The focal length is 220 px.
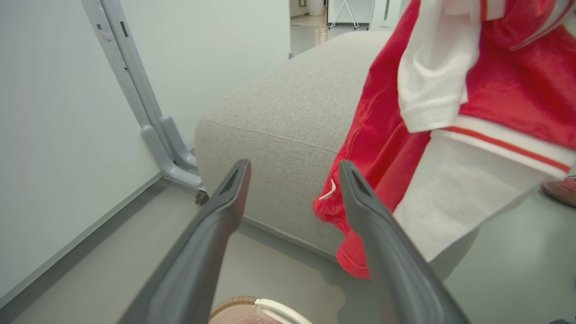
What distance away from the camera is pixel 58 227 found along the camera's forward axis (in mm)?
469

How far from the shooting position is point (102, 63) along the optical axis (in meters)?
0.490

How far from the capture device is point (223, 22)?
79.8cm

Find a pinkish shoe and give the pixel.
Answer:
[560,189]

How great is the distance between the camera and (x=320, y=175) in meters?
0.334

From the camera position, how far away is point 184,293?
0.176ft

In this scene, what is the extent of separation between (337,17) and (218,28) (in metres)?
3.397

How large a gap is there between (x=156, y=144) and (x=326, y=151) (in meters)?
0.549

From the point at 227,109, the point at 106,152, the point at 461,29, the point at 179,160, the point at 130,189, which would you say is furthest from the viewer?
the point at 179,160

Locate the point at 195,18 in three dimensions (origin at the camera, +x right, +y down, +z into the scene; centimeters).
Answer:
(-29.6, -43.8, 68.4)

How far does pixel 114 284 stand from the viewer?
1.610ft

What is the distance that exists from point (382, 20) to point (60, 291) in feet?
11.775

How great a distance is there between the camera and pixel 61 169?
1.500ft

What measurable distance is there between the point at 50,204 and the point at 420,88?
69.1 cm

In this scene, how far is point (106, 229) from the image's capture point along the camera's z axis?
613mm

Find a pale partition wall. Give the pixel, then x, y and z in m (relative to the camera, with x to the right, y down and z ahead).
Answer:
[67, 135], at (-0.482, -0.045, 0.456)

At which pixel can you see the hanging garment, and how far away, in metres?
(450, 113), 0.121 metres

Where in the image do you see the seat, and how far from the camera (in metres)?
(279, 130), 0.371 metres

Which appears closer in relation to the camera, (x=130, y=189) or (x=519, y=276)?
(x=519, y=276)

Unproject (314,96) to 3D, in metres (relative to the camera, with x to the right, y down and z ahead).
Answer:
(0.050, -0.112, 0.418)

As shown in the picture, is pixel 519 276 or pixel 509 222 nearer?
pixel 519 276
